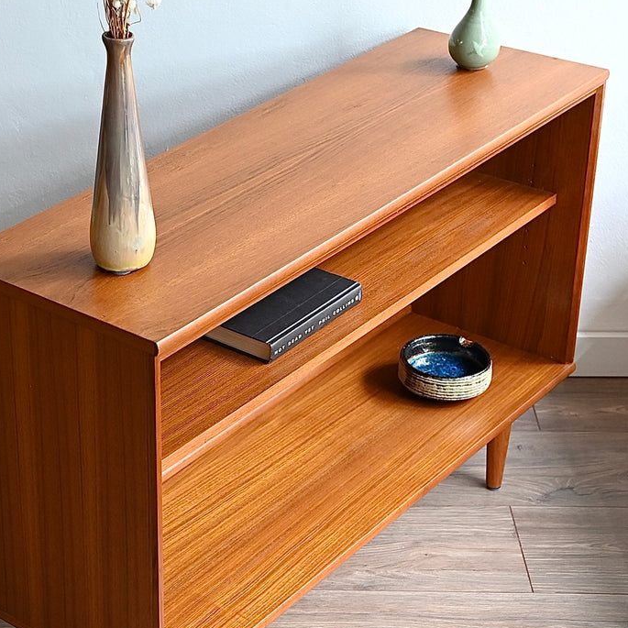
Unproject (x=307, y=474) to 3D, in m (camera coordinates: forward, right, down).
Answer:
(2.07, -0.01, 0.28)

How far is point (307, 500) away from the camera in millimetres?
2003

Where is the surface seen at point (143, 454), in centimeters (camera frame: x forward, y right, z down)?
(147, -21, 17)

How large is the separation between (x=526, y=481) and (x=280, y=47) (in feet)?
3.33

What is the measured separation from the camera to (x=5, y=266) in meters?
1.52

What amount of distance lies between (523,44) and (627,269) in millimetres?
594

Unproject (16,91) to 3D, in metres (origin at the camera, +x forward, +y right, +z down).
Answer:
(2.41, -0.60, -0.45)

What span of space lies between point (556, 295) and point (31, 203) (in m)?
1.11

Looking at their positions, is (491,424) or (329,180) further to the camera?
(491,424)

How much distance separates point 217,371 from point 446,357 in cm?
79

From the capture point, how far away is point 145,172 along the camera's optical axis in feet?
4.86

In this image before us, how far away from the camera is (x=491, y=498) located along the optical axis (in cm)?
243

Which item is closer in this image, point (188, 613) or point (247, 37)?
point (188, 613)

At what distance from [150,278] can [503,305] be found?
44.4 inches

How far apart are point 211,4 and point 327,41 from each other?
0.25m

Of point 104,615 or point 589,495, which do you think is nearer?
point 104,615

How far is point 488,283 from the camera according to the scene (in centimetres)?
249

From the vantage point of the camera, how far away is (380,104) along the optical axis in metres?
2.07

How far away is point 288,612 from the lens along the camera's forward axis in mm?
2125

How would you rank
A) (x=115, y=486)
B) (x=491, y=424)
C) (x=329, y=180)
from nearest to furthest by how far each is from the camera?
(x=115, y=486) < (x=329, y=180) < (x=491, y=424)

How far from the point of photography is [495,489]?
96.6 inches

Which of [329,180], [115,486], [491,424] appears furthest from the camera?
[491,424]

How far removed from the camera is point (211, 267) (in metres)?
1.56
